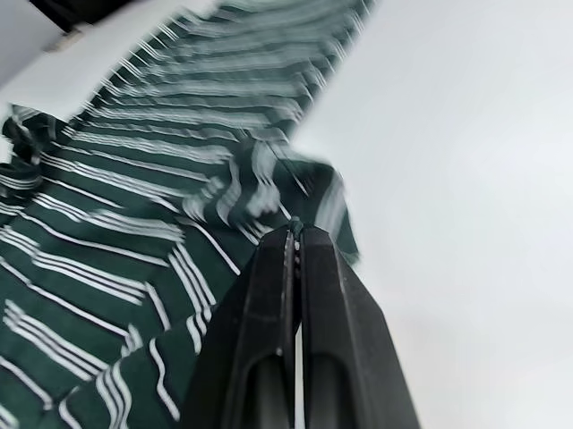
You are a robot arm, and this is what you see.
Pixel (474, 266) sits 5.1 inches from the camera.
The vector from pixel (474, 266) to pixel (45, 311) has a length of 11.0 inches.
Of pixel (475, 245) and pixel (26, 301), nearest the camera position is pixel (475, 245).
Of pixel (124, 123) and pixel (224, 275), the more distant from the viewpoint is pixel (124, 123).
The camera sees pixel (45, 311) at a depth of 7.9 inches.
